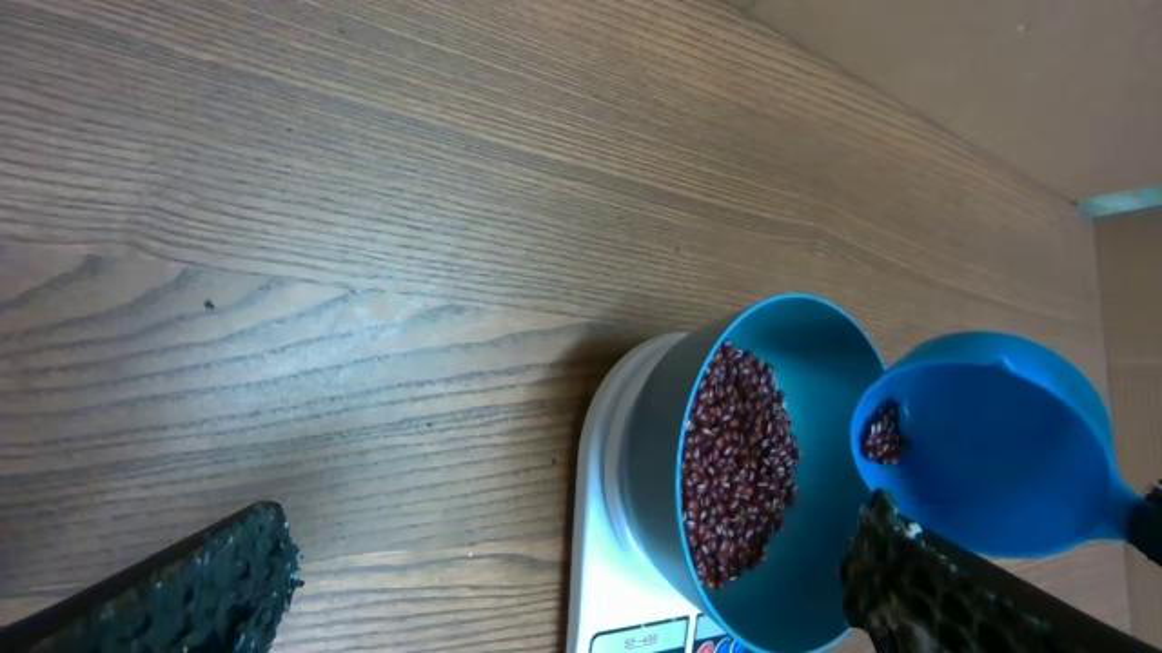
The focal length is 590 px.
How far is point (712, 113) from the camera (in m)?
0.416
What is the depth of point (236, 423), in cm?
23.9
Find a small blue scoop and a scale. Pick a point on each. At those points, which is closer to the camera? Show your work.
Small blue scoop: at (1006, 481), depth ≈ 22.7 cm
Scale: at (630, 615), depth ≈ 31.1 cm
Compare the depths: 22.7 < 31.1
Closer to the camera: small blue scoop
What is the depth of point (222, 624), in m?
0.081
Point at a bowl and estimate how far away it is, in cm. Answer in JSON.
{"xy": [776, 608], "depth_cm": 29.9}
